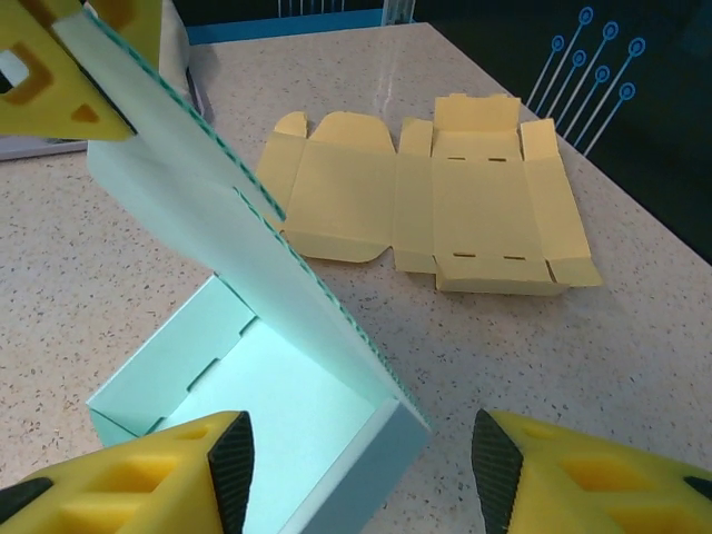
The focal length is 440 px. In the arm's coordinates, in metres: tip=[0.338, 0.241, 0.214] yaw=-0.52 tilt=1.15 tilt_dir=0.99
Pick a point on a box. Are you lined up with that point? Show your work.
Box: pixel (473, 205)
Going straight down, the gripper lands at: (334, 503)
Error right in the image ~ 0.142 m
Error up in the image ~ 0.300 m
Image right, in the arm's axes = (cos(yaw), sin(yaw)) = (cos(-0.52), sin(-0.52)) = (0.868, -0.497)
Image up, in the arm's axes = (-sin(yaw), cos(yaw)) = (0.497, 0.868)
Move = error right * image right + error up * image up = 0.142 * (0.868, -0.497) + 0.300 * (0.497, 0.868) = (0.272, 0.190) m
New position = tip + move = (0.338, 0.241) + (0.272, 0.190) = (0.610, 0.431) m
Distance to move = sqrt(0.272**2 + 0.190**2) = 0.332 m
Lined up (within 0.02 m)? 0.332 >= 0.02, so no
